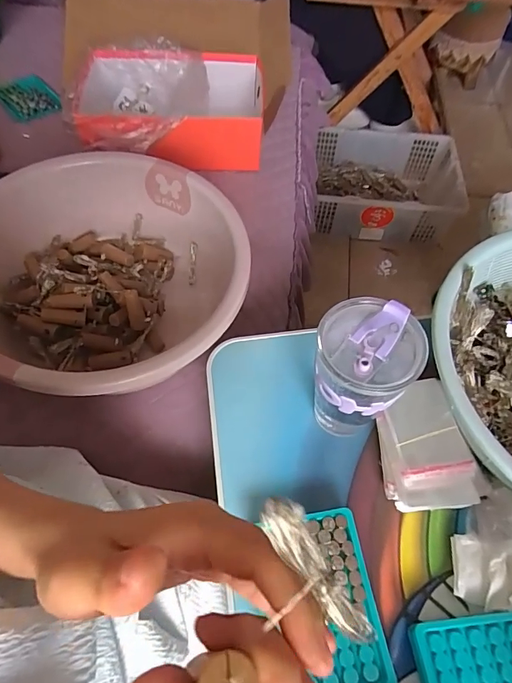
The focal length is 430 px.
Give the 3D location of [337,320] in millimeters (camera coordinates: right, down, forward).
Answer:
(67, -17, 351)

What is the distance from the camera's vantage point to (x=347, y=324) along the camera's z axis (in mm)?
349

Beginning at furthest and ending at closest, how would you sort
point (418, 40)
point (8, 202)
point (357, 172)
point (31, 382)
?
point (357, 172), point (418, 40), point (8, 202), point (31, 382)

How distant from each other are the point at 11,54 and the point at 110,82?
1.761ft

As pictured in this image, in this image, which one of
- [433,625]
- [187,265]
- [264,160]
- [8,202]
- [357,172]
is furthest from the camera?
[357,172]

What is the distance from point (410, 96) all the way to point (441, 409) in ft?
3.798

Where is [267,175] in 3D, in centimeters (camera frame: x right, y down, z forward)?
(2.0, -30.3, 77.5)

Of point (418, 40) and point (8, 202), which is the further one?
point (418, 40)

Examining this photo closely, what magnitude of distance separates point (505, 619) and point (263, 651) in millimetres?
316

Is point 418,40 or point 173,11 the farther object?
point 418,40

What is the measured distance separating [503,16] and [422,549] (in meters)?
1.680

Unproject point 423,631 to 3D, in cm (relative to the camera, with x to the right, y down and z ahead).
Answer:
(13.3, 23.0, 33.9)

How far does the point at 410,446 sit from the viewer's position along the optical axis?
0.397 metres

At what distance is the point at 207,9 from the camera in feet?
2.723

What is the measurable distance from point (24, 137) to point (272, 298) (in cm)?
54.8

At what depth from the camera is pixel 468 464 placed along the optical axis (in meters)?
0.383

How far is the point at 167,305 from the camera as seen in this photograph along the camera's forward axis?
0.604 m

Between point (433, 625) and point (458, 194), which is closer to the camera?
point (433, 625)

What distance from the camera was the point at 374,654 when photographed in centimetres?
33.1

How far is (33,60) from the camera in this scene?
1087 mm

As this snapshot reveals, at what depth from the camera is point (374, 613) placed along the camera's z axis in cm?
34.1

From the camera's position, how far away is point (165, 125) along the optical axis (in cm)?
65.0

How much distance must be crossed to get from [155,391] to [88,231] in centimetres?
26.5
